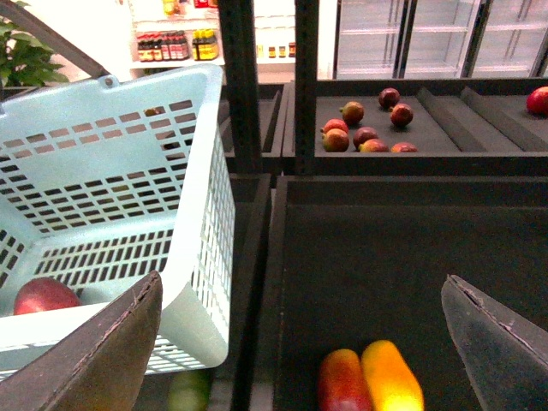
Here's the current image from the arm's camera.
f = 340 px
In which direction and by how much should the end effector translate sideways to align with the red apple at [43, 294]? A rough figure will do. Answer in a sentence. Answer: Lining my fingers up with the red apple at [43, 294] takes a sideways move of 25cm to the left.
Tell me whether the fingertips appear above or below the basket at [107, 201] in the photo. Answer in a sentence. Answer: In the photo, the fingertips are below the basket at [107, 201].
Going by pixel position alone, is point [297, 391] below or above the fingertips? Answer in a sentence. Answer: In the picture, point [297, 391] is below the fingertips.
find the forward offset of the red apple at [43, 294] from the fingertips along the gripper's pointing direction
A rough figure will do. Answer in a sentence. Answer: The forward offset of the red apple at [43, 294] from the gripper's fingertips along the gripper's pointing direction is 19cm.
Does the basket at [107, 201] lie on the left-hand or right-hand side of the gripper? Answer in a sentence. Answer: Horizontally, the basket at [107, 201] is offset from the gripper to the left.
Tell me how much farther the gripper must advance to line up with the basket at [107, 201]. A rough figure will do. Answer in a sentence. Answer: The approach depth from the fingertips to the basket at [107, 201] is about 34cm.
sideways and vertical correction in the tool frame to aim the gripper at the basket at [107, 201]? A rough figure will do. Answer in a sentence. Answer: Aligning the claw with the basket at [107, 201] in the gripper frame takes 24cm to the left and 16cm down.
